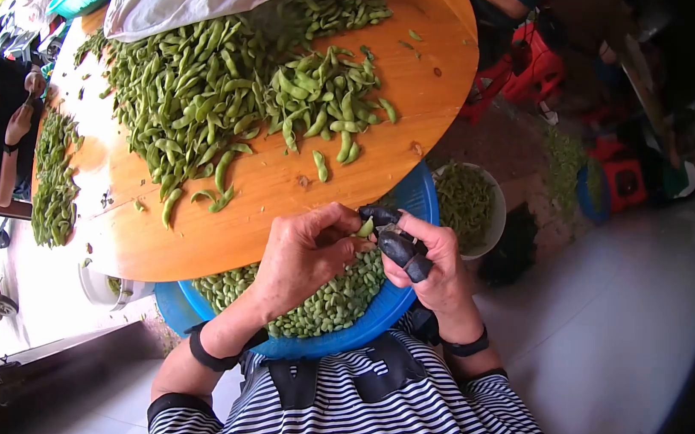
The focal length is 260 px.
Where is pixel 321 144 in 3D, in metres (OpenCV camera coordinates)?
(-0.033, -0.093, 0.328)

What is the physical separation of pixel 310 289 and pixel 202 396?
0.749 feet

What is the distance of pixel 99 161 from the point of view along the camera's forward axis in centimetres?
28.8

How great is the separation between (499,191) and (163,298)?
1317 mm

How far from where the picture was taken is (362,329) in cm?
36.6

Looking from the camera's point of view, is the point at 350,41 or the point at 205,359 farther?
the point at 350,41

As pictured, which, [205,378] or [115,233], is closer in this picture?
[205,378]

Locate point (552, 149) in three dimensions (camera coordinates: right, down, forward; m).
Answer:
(1.373, -0.429, 1.290)

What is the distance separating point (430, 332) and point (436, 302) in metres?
0.123

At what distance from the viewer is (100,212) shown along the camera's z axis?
0.922ft

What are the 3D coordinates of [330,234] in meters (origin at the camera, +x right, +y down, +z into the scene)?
(-0.018, 0.018, 0.274)

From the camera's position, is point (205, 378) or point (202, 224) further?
point (202, 224)

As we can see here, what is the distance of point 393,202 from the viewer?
18.44 inches

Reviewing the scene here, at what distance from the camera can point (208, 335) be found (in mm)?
226

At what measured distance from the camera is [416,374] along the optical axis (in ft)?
0.769

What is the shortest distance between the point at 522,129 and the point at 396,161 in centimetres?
147.8

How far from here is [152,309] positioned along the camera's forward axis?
3.121 ft

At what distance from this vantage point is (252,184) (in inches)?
12.46

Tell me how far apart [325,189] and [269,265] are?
13.5 centimetres

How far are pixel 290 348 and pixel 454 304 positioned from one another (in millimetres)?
255

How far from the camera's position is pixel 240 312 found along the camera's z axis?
0.737 ft
